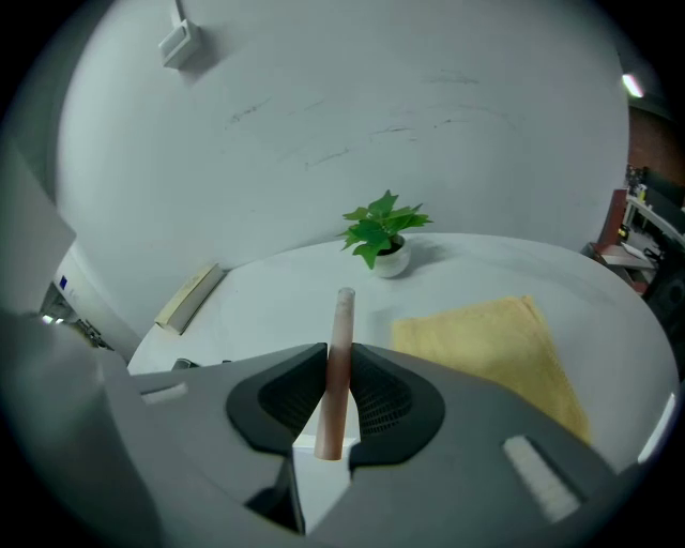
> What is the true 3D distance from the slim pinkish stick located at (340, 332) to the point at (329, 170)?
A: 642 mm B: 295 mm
B
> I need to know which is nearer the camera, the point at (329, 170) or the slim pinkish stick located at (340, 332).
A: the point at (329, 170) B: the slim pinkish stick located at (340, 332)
B
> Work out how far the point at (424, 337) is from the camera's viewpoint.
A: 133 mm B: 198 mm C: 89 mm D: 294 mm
A
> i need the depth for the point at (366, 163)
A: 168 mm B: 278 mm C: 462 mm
B
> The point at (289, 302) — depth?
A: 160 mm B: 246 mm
B
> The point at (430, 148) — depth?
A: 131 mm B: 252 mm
B
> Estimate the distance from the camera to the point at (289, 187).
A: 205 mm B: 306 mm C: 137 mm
B
